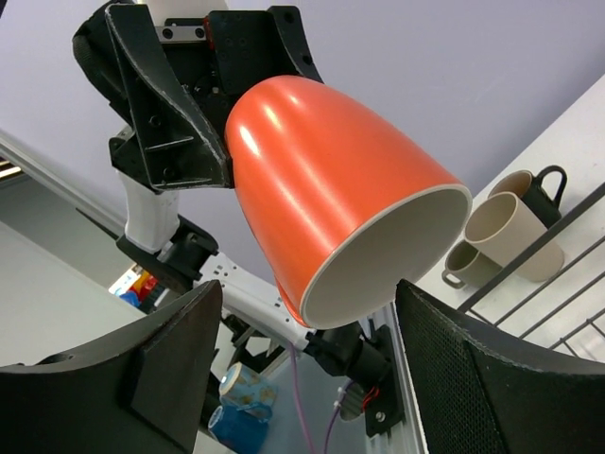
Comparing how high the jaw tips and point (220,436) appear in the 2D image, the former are higher.
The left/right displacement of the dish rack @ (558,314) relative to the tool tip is 11.0 inches to the right.
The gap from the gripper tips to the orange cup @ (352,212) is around 1.8 inches.
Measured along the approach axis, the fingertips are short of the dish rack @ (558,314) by 4.4 inches.
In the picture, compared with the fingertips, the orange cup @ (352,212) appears higher.
